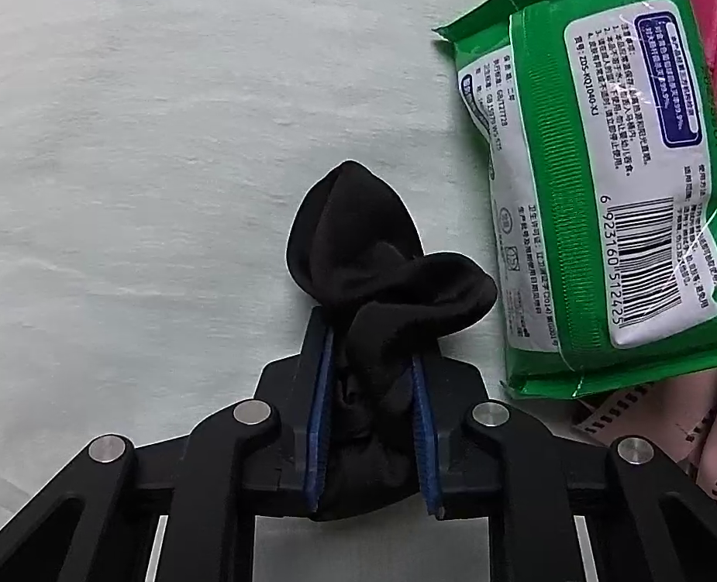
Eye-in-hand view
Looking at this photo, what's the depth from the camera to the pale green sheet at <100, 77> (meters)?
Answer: 0.113 meters
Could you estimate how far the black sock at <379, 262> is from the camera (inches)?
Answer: 4.1 inches
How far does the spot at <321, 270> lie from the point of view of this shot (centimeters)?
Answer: 10.1 centimeters
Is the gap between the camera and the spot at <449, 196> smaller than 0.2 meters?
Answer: Yes
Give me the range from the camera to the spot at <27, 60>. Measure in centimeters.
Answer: 11.0 centimeters
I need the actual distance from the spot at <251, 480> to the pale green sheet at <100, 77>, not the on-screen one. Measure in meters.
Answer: 0.116 meters
